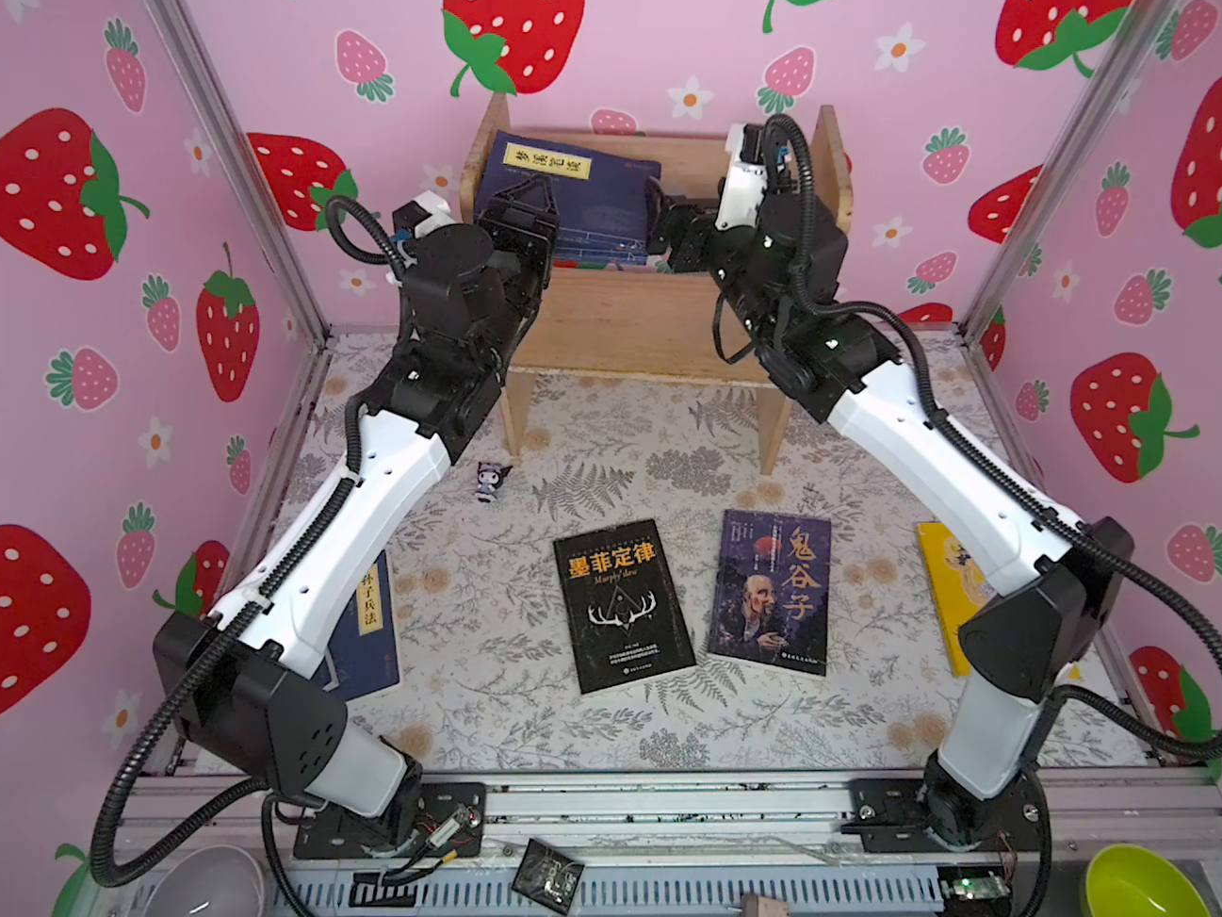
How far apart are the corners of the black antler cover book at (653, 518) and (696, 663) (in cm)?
20.1
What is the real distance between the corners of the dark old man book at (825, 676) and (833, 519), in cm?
20.5
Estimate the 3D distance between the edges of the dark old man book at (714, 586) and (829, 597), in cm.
14.8
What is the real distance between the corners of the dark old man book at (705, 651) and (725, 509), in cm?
20.1
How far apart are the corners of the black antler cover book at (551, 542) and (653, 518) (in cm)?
14.5
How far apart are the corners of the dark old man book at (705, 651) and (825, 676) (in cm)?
14.9
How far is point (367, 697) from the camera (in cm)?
83.6
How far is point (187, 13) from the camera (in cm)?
85.5
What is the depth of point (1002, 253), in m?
1.156
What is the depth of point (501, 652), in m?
0.878
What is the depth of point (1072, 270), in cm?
102.8
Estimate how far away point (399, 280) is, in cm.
50.2
